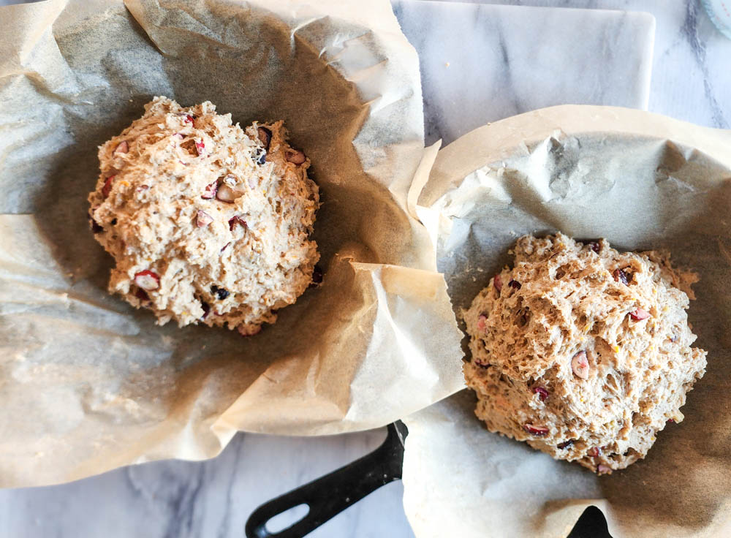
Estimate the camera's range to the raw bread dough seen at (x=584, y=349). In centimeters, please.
62.3 cm

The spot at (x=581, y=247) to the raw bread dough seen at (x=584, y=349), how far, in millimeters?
79 mm

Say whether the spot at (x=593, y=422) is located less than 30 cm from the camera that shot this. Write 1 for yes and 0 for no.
0

